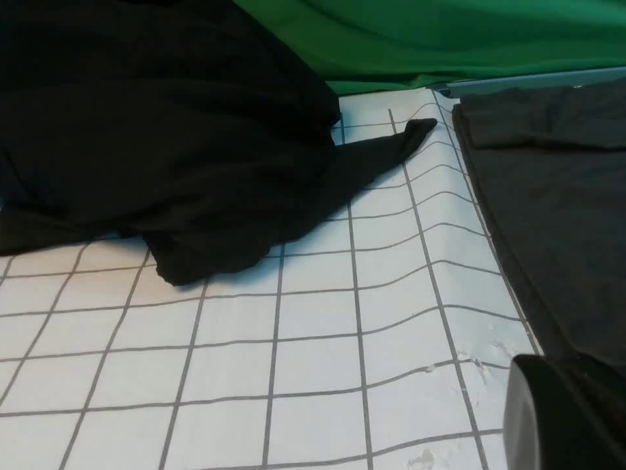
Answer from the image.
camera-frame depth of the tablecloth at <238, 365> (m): 0.317
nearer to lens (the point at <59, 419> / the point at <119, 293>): point at <59, 419>
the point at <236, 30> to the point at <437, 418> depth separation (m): 0.166
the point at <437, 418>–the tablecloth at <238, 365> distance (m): 0.108
